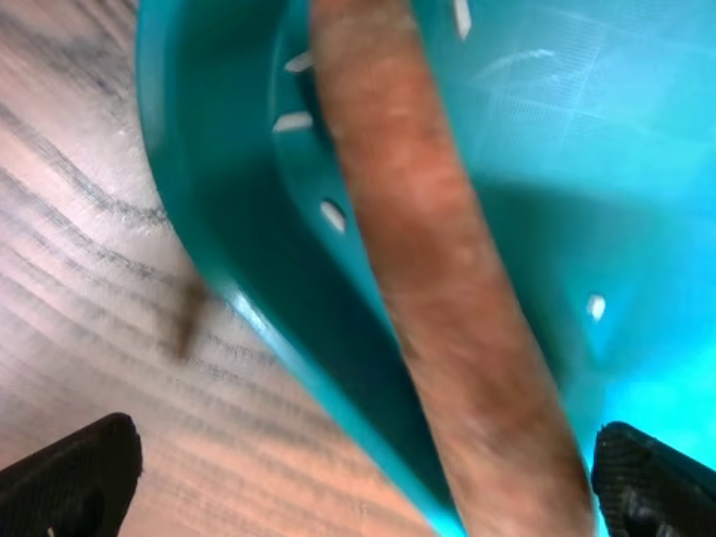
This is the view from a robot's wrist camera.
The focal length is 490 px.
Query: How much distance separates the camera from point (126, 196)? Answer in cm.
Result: 9.1 cm
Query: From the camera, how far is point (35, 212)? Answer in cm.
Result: 9.3 cm
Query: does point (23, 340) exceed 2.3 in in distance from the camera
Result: yes
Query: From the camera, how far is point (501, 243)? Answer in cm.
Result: 9.2 cm
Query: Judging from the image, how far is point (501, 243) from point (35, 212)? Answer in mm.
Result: 89 mm
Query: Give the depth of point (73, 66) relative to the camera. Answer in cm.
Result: 8.0 cm
